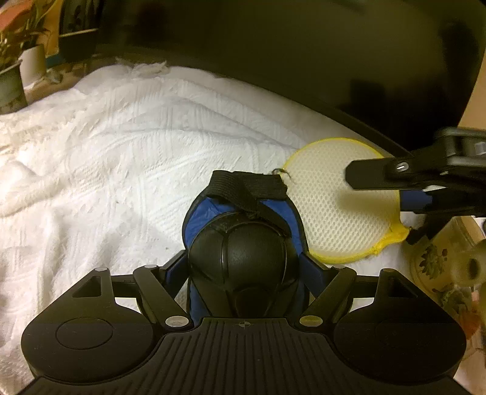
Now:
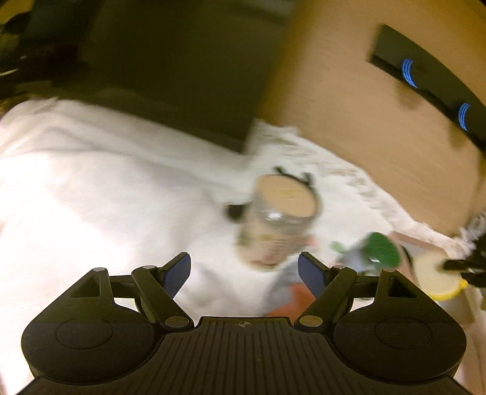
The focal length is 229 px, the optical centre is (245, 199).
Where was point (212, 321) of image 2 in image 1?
on the gripper
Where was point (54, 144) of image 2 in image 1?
[200, 122]
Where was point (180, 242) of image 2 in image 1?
[377, 264]
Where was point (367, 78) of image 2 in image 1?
out of view
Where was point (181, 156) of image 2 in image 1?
hidden
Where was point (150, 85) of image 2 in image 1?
[327, 75]
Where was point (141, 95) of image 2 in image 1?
[313, 84]
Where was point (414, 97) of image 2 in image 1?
out of view
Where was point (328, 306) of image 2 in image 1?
on the gripper
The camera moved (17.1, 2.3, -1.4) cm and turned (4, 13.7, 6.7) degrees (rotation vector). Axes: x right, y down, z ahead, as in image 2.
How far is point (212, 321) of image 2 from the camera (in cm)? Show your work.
Same point in image 1: it moves with the camera, so can't triangulate
Estimated depth ≈ 6.1 cm
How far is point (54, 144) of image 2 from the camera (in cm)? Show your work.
Same point in image 1: (200, 122)
Lens distortion: too large to triangulate
Estimated depth ≈ 24.7 cm
